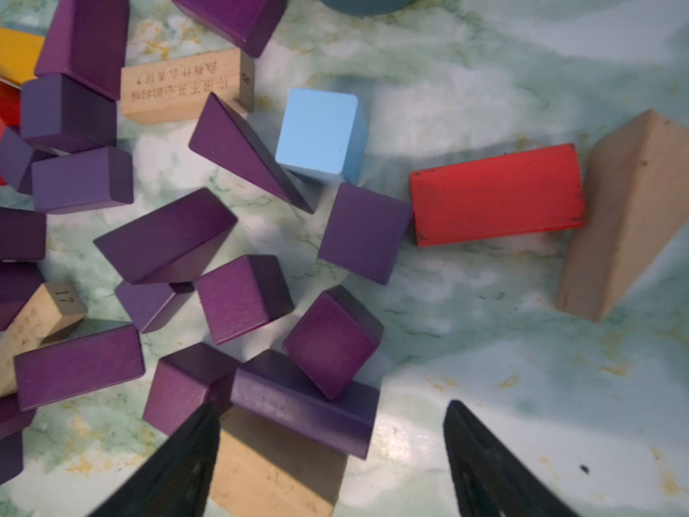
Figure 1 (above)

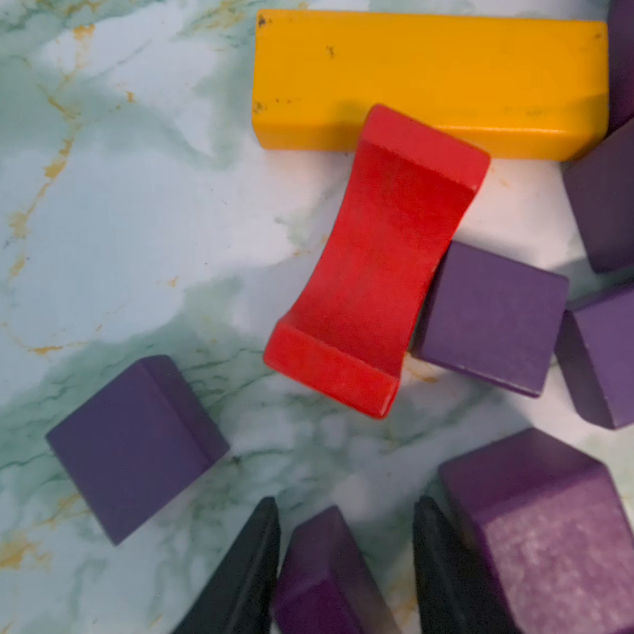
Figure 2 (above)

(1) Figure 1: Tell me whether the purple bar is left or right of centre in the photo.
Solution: left
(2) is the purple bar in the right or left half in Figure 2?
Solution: right
